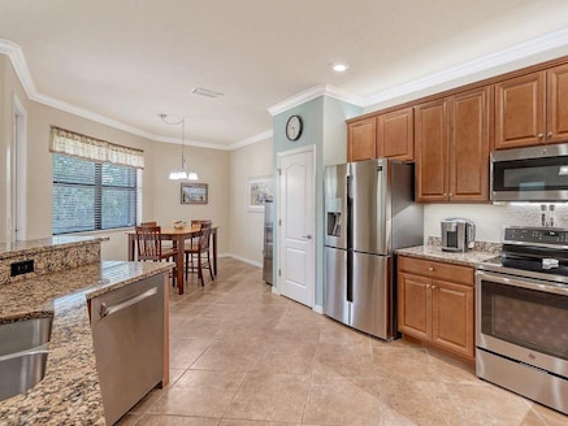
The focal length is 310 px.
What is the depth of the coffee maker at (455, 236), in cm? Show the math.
Endpoints: (441, 234), (475, 234)
Actual size ≈ 30.4 cm
Size in pixels = 475 - 441 = 34 px
Depth = focal length * actual size / size in pixels = 310 * 30.4 / 34 = 277.2 cm
